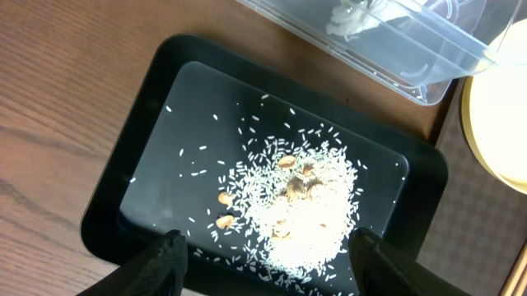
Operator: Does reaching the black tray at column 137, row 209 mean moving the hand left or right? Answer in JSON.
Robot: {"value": "left"}
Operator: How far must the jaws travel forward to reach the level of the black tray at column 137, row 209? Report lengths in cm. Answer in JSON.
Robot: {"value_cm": 11.9}
